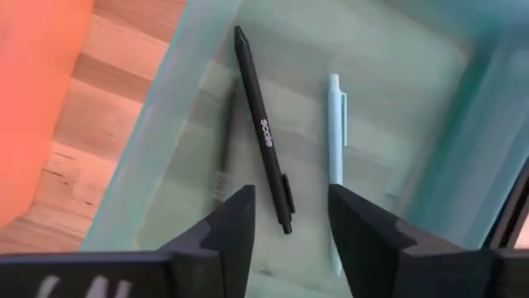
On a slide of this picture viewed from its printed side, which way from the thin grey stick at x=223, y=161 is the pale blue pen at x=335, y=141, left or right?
right
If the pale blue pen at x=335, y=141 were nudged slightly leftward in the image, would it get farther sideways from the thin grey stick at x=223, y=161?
no
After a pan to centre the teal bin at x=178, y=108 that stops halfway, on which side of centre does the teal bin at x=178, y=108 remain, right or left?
left
